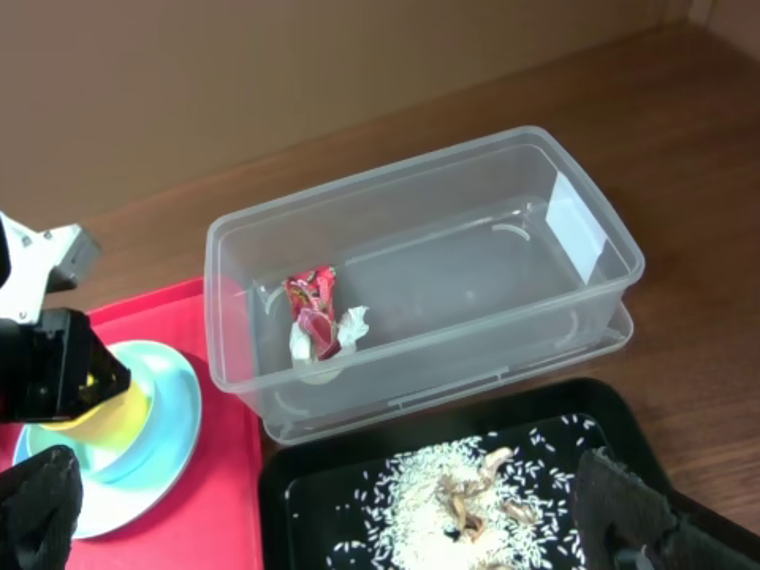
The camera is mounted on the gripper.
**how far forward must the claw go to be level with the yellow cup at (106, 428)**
roughly 242 millimetres

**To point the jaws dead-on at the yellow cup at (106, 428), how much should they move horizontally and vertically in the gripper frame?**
172 millimetres to the left; 197 millimetres down

